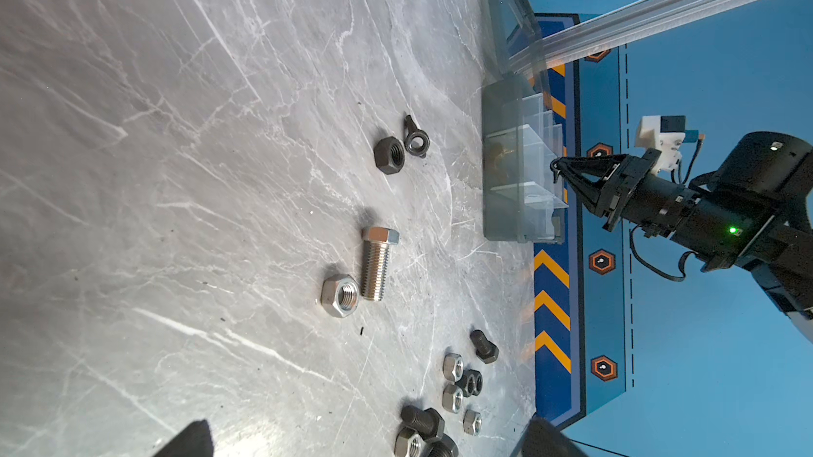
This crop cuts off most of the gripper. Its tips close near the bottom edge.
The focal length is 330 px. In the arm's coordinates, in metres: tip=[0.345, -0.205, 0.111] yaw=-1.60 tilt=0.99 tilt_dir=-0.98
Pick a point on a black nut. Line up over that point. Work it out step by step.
Black nut: at (389, 150)
Going straight down, the gripper lands at: (205, 374)
Offset right in the image ≈ 0.127 m
Offset up in the image ≈ 0.130 m
Image right, in the arm's axes = (cos(yaw), sin(yaw)) = (cos(-1.60), sin(-1.60)) = (-0.029, -1.000)
Image up, in the arm's axes = (-sin(yaw), cos(yaw)) = (1.000, -0.029)
Move = offset right × image right + offset up × image up = 0.127 × (-0.029, -1.000) + 0.130 × (1.000, -0.029) = (0.126, -0.131) m
Target = tip + move = (0.345, -0.205) + (0.126, -0.131) = (0.471, -0.336) m
Distance to move = √(0.126² + (-0.131)²) = 0.182 m
Lined up before the move (within 0.02 m)? 0.182 ≥ 0.02, so no
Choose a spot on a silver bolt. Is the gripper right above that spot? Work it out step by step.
Silver bolt: at (379, 237)
Going straight down, the gripper lands at: (205, 374)
Offset right in the image ≈ 0.110 m
Offset up in the image ≈ 0.067 m
Image right, in the arm's axes = (cos(yaw), sin(yaw)) = (cos(-1.60), sin(-1.60)) = (-0.029, -1.000)
Image up, in the arm's axes = (-sin(yaw), cos(yaw)) = (1.000, -0.029)
Move = offset right × image right + offset up × image up = 0.110 × (-0.029, -1.000) + 0.067 × (1.000, -0.029) = (0.064, -0.112) m
Target = tip + move = (0.345, -0.205) + (0.064, -0.112) = (0.409, -0.317) m
Distance to move = √(0.064² + (-0.112)²) = 0.129 m
Lined up (within 0.02 m)? 0.129 ≥ 0.02, so no
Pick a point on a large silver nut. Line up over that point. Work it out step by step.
Large silver nut: at (340, 287)
Going straight down, the gripper lands at: (205, 374)
Offset right in the image ≈ 0.079 m
Offset up in the image ≈ 0.035 m
Image right, in the arm's axes = (cos(yaw), sin(yaw)) = (cos(-1.60), sin(-1.60)) = (-0.029, -1.000)
Image up, in the arm's axes = (-sin(yaw), cos(yaw)) = (1.000, -0.029)
Move = offset right × image right + offset up × image up = 0.079 × (-0.029, -1.000) + 0.035 × (1.000, -0.029) = (0.033, -0.080) m
Target = tip + move = (0.345, -0.205) + (0.033, -0.080) = (0.378, -0.285) m
Distance to move = √(0.033² + (-0.080)²) = 0.087 m
Lined up before the move (within 0.02 m)? 0.087 ≥ 0.02, so no
